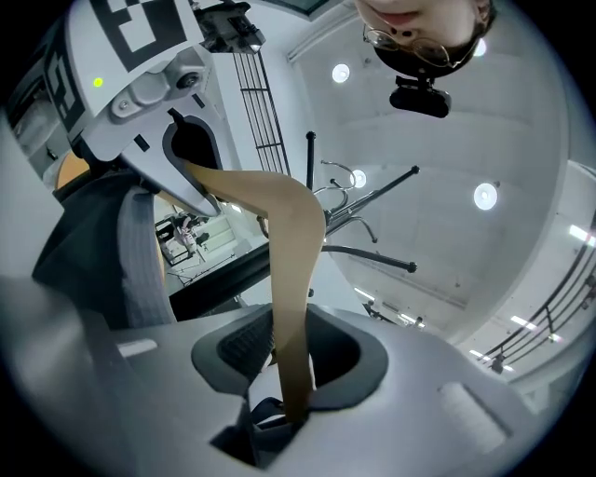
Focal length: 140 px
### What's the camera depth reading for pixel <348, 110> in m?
3.09

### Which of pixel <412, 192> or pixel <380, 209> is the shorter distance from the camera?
pixel <412, 192>

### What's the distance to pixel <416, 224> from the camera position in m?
3.18

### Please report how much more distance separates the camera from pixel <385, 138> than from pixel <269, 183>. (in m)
2.81

